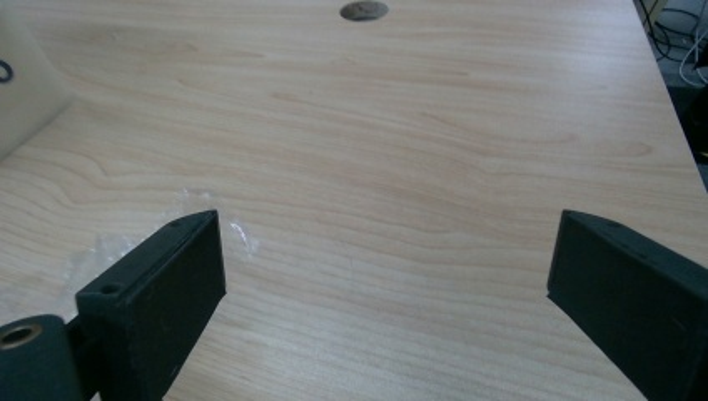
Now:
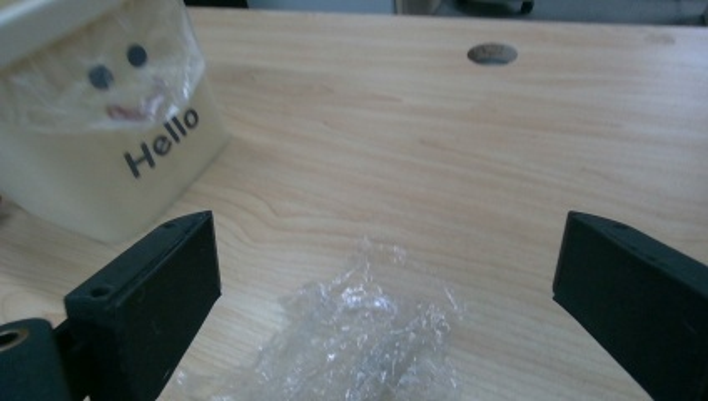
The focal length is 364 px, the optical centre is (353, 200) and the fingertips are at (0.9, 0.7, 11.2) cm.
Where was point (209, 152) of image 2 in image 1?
[40, 114]
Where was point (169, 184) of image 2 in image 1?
out of view
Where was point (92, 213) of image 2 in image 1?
out of view
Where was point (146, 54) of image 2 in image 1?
out of view
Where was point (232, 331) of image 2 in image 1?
[29, 299]
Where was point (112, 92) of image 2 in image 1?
out of view
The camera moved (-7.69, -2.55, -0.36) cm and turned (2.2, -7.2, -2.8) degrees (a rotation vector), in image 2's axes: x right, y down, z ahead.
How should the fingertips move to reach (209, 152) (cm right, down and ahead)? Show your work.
Same point in image 1: (40, 114)
Lens distortion: small
Corrected for the turn = (40, 114) rotated by (-2.2, 7.2, 2.8) degrees = (118, 123)
Shift in x = 118 − 209 = -91 px
Pixels from centre = 118 − 353 = -235 px
Depth = (focal length × move right − pixels from centre × move ahead) ÷ shift = (364 × (-7.69) − (-235) × (-0.36)) ÷ (-91) = (-2799.16 − 84.6) ÷ (-91) = -2883.76 ÷ (-91) = 31.7 cm
Right of the camera = (x − centre x) × depth ÷ focal length = (209 − 353) × 31.7 ÷ 364 = -12.5 cm
Down from the camera = (y − centre y) × depth ÷ focal length = (152 − 200) × 31.7 ÷ 364 = -4.2 cm
From the fingertips = (right, down, depth) − fingertips = (-12.5, -4.2, 31.7) − (0.9, 0.7, 11.2) = (-13.4, -4.9, 20.5) cm
Between the fingers? no
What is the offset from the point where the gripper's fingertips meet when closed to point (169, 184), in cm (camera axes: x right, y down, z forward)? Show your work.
Same point in image 1: out of view, so can't triangulate
Depth by eye ≈ 27.7 cm
Right of the camera = (x − centre x) × depth ÷ focal length = (169 − 353) × 27.7 ÷ 364 = -14.0 cm
Down from the camera = (y − centre y) × depth ÷ focal length = (184 − 200) × 27.7 ÷ 364 = -1.2 cm
From the fingertips = (right, down, depth) − fingertips = (-14.0, -1.2, 27.7) − (0.9, 0.7, 11.2) = (-14.9, -1.9, 16.5) cm
Between the fingers? no
